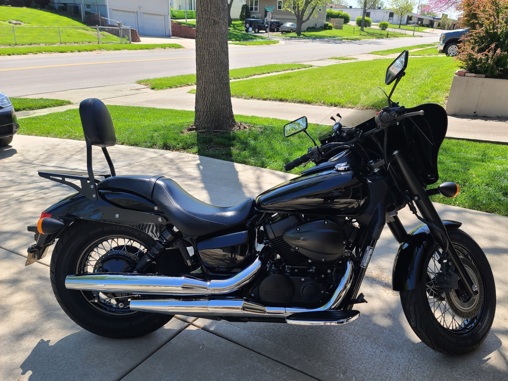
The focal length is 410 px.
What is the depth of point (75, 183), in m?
1.84
